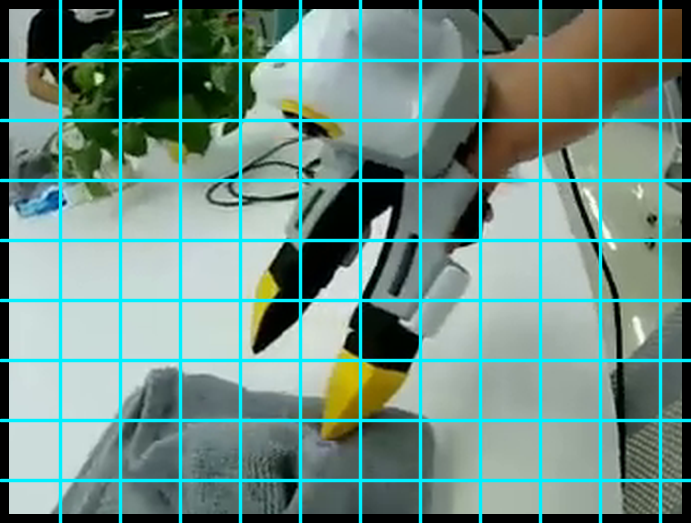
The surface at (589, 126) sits 16.6 cm from the camera.
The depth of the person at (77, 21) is 112.0 cm.
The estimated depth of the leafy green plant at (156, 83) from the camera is 51.6 cm.
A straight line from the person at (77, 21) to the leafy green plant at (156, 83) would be 112.0 cm long.
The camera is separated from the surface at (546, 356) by 26.8 cm.
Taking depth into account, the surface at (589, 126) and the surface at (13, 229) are 92.7 cm apart.
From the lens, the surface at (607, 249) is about 187.1 cm away.
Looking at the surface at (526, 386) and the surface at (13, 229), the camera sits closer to the surface at (526, 386).
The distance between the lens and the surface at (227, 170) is 66.9 cm.
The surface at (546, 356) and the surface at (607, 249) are 201.7 cm apart.
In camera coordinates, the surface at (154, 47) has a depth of 49.1 cm.
